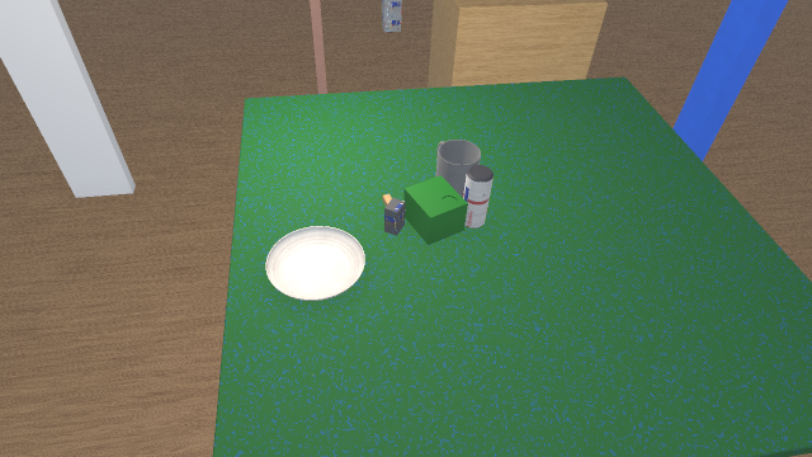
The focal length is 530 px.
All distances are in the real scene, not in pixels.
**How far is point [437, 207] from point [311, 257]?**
26.7 centimetres

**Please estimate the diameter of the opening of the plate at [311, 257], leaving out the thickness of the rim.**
18.4 centimetres

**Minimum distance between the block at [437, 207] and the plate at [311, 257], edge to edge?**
13.0 centimetres

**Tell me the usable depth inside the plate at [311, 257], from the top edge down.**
2.3 centimetres

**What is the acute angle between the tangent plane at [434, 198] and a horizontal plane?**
1 degree

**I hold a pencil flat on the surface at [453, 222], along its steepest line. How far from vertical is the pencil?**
0 degrees

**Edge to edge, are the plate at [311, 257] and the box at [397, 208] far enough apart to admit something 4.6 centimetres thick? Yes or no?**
Yes

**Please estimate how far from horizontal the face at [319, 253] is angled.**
0 degrees

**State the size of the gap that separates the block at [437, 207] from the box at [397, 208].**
1.2 centimetres

